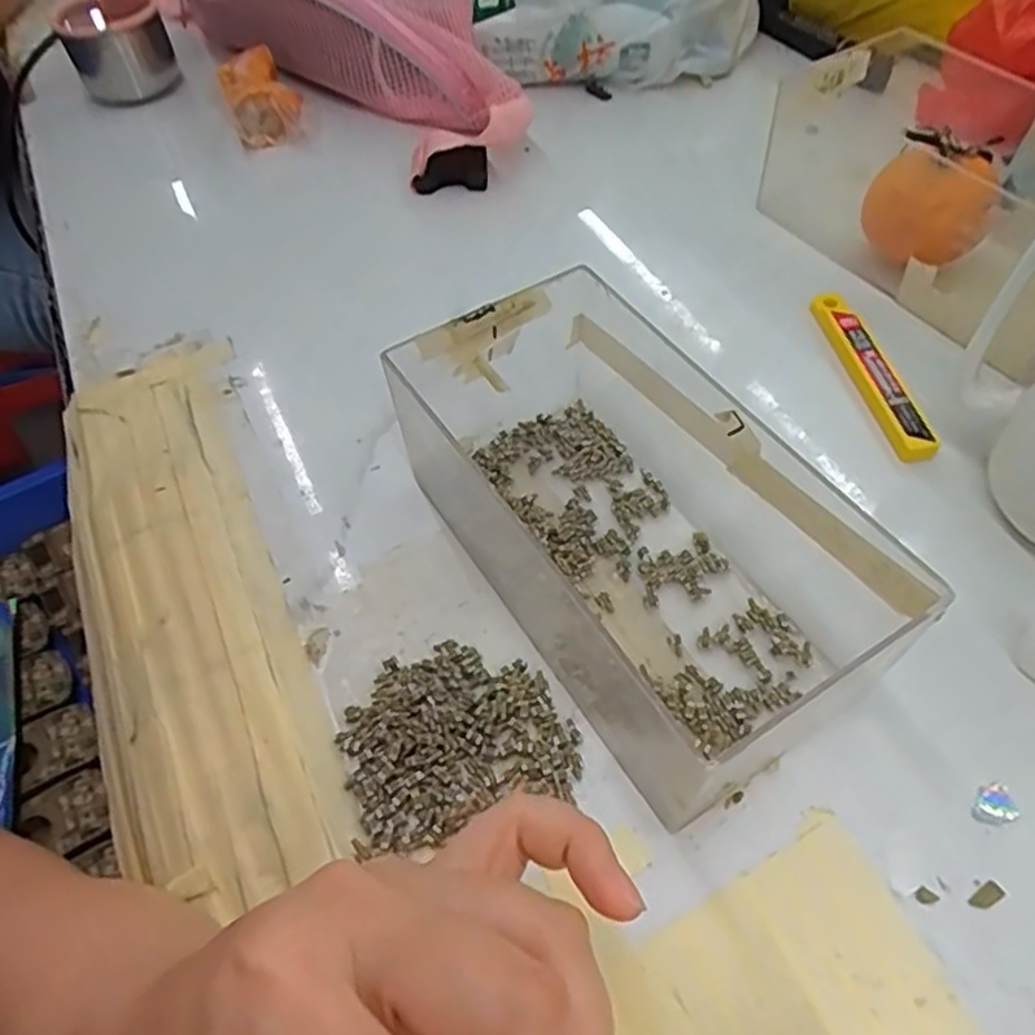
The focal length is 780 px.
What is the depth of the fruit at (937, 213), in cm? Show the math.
Opposite edges: (861, 206), (994, 206)
True size: about 6.4 cm
Size in pixels = 994 - 861 = 133 px
Depth = focal length * true size / size in pixels = 780 * 6.4 / 133 = 37.5 cm
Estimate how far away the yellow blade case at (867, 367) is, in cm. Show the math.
Opposite edges: (820, 294), (925, 460)
True size: about 8.9 cm
Size in pixels = sqrt((925 - 820)^2 + (460 - 294)^2) = 196 px
Depth = focal length * true size / size in pixels = 780 * 8.9 / 196 = 35.4 cm
